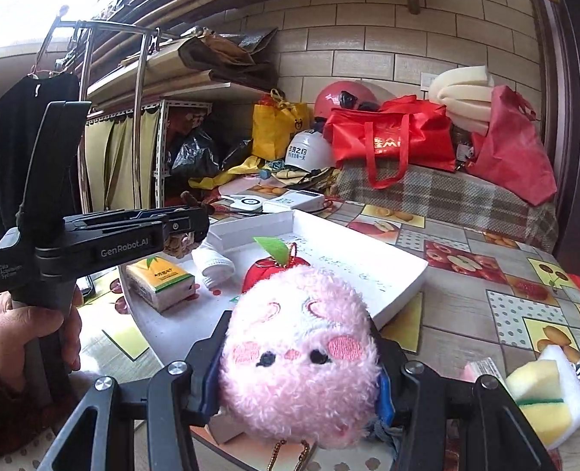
Say which is nearer to the lens: pixel (411, 349) or pixel (497, 235). Reply in plain English. -> Looking at pixel (411, 349) and pixel (497, 235), what sits nearer the lens is pixel (411, 349).
Is pixel (325, 384) at less than 20 cm from the camera? -> yep
distance camera pixel (279, 20)
Reply in plain English. -> Along the camera's viewing axis, pixel (279, 20) is 102.9 cm out.
